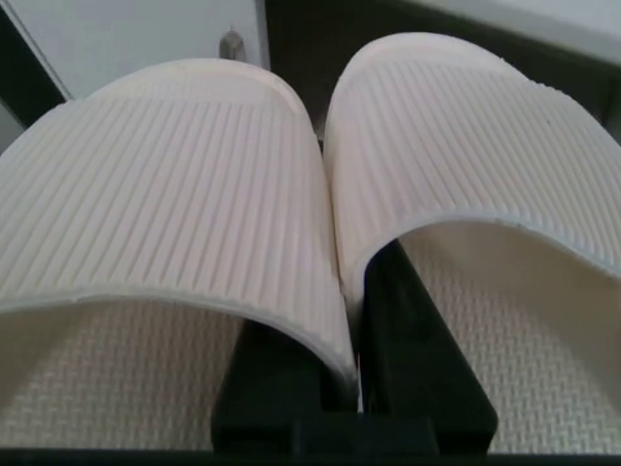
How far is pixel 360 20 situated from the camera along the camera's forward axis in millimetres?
447

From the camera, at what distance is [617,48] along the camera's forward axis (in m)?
0.37

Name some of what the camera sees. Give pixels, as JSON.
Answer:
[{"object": "cream slippers", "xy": [316, 194]}]

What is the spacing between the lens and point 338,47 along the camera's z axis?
0.49 metres

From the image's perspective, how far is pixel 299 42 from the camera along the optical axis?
503 mm
